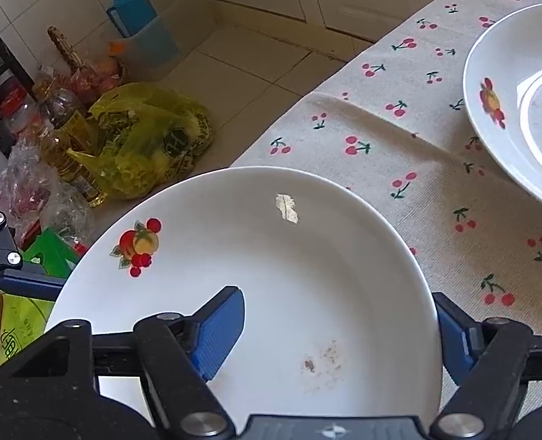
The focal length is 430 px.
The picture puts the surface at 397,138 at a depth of two hundred thirty-two millimetres.
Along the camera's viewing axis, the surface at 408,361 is one hundred twenty millimetres out.
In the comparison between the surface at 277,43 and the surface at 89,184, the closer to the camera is the surface at 89,184.
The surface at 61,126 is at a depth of one thousand one hundred thirty-eight millimetres.
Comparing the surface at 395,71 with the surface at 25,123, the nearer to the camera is the surface at 395,71.
